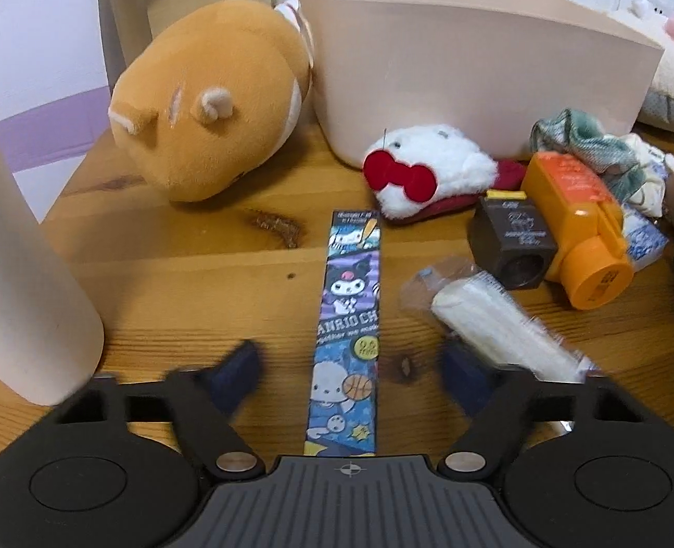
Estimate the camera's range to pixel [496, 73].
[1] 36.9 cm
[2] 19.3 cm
2
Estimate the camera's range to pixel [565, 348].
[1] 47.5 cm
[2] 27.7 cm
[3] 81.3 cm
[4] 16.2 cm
4
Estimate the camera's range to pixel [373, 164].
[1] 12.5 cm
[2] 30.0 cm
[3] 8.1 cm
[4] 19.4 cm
4
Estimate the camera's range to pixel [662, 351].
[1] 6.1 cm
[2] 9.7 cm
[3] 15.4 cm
3
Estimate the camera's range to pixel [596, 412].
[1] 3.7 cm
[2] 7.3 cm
2
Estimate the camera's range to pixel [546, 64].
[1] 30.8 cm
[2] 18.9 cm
2
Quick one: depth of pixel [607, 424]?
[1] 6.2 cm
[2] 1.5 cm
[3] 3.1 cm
1
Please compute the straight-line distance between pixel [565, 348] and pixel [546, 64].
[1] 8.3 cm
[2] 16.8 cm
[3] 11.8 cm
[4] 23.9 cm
2
